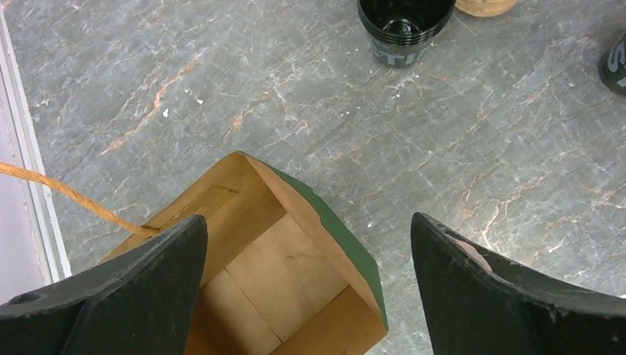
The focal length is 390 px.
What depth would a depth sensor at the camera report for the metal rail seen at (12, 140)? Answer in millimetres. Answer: Roughly 533 mm.
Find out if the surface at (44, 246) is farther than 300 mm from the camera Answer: Yes.
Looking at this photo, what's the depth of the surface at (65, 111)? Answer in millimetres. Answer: Roughly 508 mm.
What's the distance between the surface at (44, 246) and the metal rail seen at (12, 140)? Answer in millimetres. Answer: Roughly 159 mm.
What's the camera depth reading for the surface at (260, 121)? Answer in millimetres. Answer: Roughly 466 mm.
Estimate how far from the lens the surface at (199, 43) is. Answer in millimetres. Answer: Roughly 489 mm.
